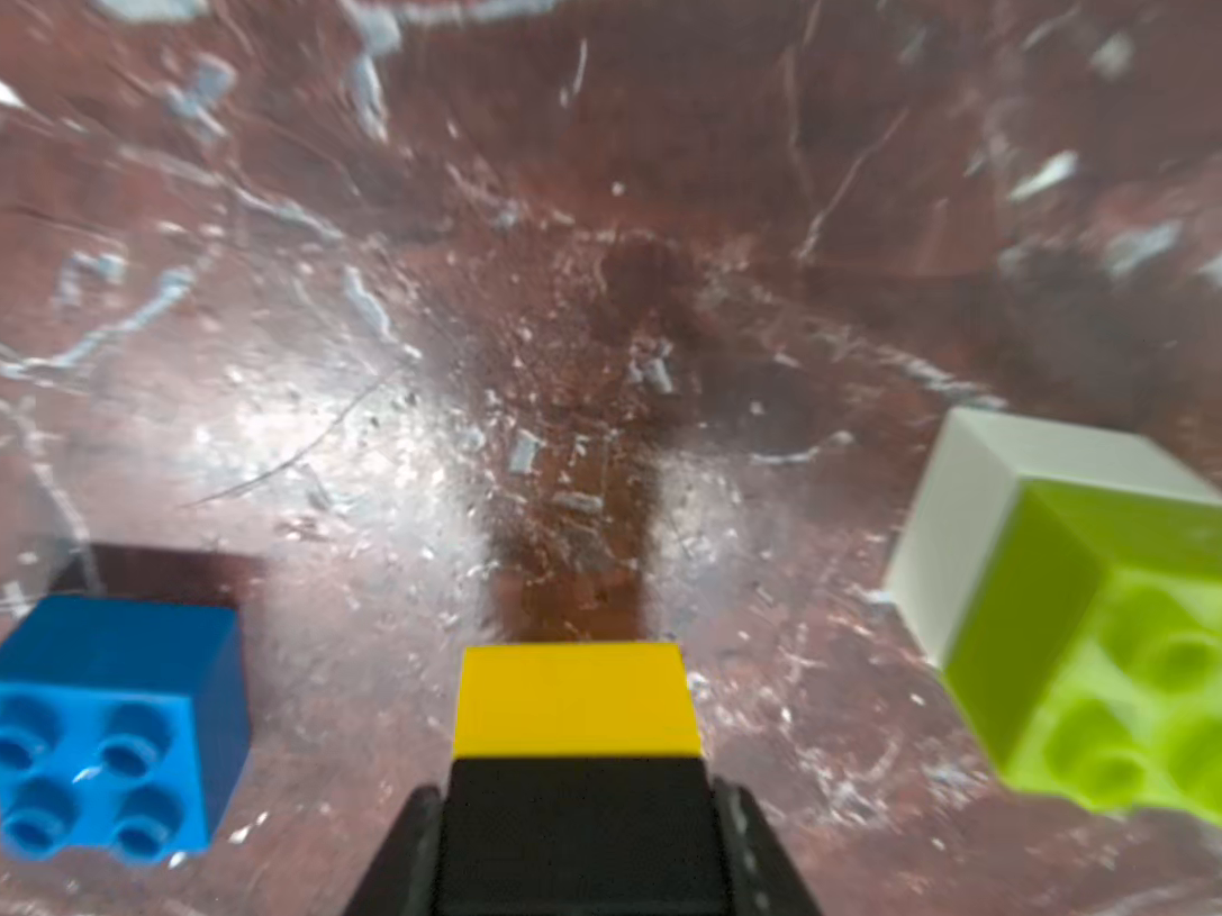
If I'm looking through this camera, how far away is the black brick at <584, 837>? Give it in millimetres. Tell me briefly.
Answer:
Measured from the camera, the black brick at <584, 837> is 81 mm away.
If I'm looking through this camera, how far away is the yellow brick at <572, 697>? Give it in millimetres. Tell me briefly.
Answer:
Measured from the camera, the yellow brick at <572, 697> is 99 mm away.
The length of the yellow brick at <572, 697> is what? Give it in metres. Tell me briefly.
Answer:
The object referred to as the yellow brick at <572, 697> is roughly 0.031 m long.
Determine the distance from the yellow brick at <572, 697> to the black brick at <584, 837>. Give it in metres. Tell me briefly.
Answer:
Going straight from the yellow brick at <572, 697> to the black brick at <584, 837> covers 0.020 m.
